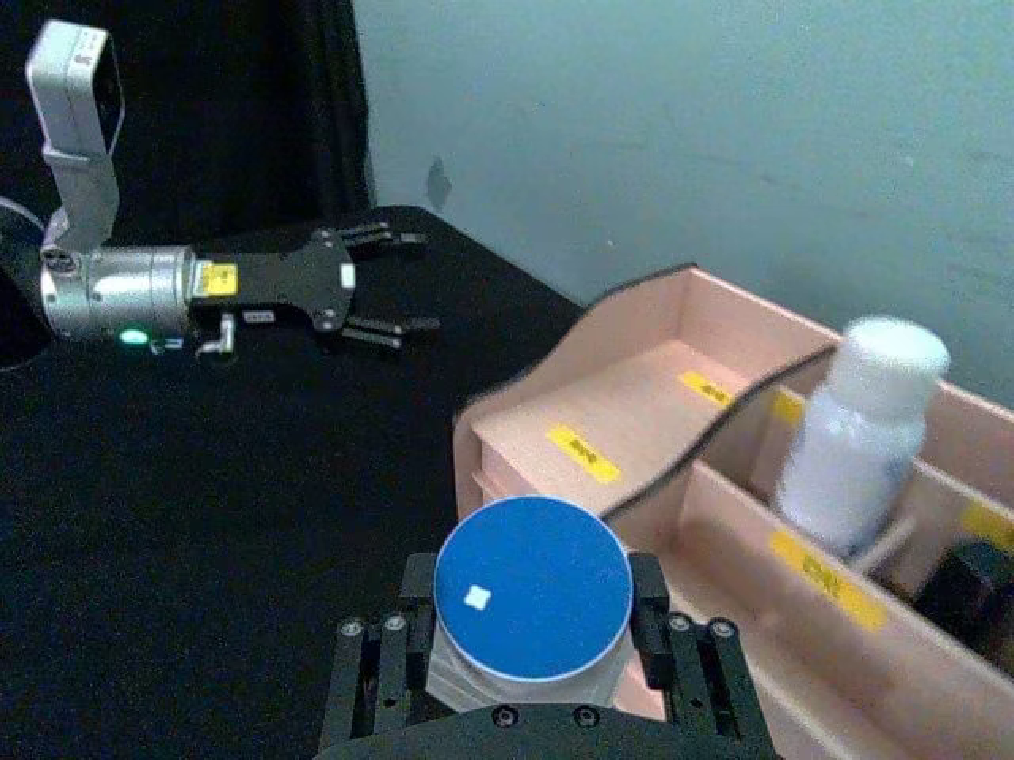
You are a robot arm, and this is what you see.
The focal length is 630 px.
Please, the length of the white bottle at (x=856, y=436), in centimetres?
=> 9.6 cm
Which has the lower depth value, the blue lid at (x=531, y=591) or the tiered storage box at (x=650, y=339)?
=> the blue lid
